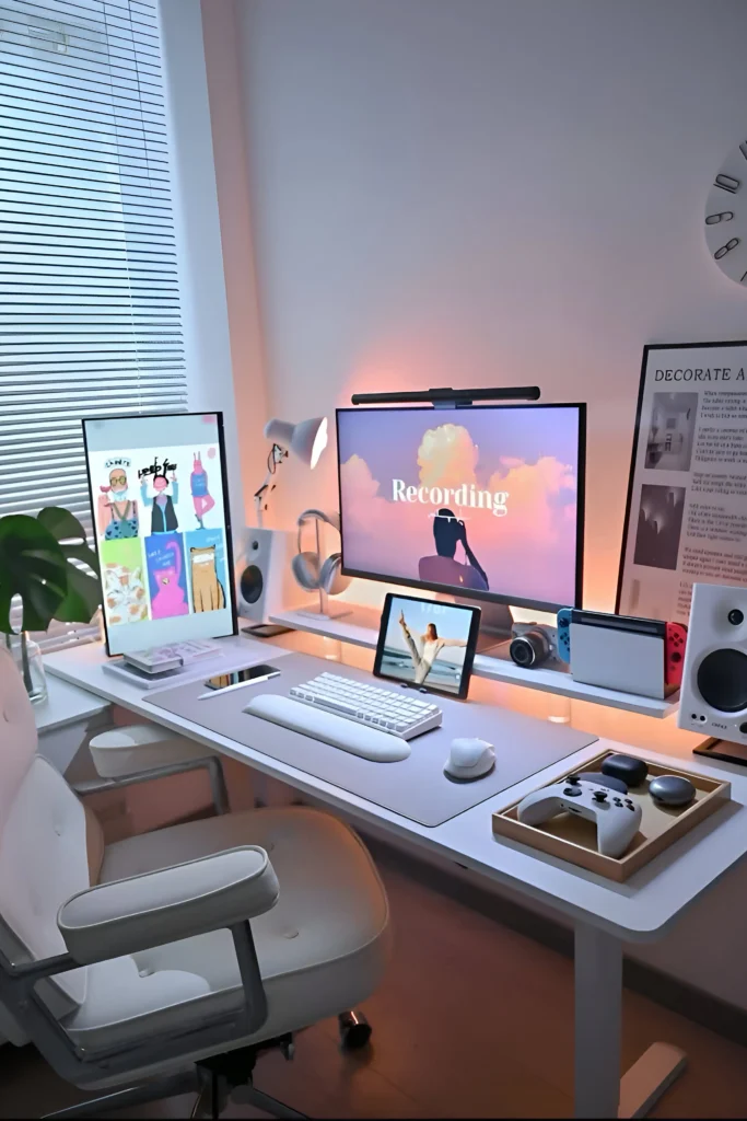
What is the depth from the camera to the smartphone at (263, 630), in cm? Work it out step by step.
Edges: (242, 631), (291, 631)
Actual span across the line of sight ≈ 12.7 cm
Apparent span = 291 - 242 = 49 px
Focal length ≈ 860 px
Distance from the camera = focal length · actual span / apparent span = 860 · 12.7 / 49 = 222.9 cm
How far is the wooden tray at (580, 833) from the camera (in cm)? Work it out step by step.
Edges: (492, 825), (730, 794)
Actual span across the line of sight ≈ 32.7 cm
Apparent span = √((730 - 492)² + (825 - 794)²) = 240 px
Distance from the camera = focal length · actual span / apparent span = 860 · 32.7 / 240 = 117.2 cm
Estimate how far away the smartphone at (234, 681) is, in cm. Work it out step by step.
Edges: (201, 695), (279, 671)
Actual span across the line of sight ≈ 17.8 cm
Apparent span = √((279 - 201)² + (695 - 671)²) = 82 px
Distance from the camera = focal length · actual span / apparent span = 860 · 17.8 / 82 = 186.7 cm
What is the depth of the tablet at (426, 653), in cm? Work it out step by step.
Edges: (377, 638), (475, 654)
Actual span across the line of sight ≈ 20.2 cm
Apparent span = √((475 - 377)² + (654 - 638)²) = 99 px
Distance from the camera = focal length · actual span / apparent span = 860 · 20.2 / 99 = 175.5 cm
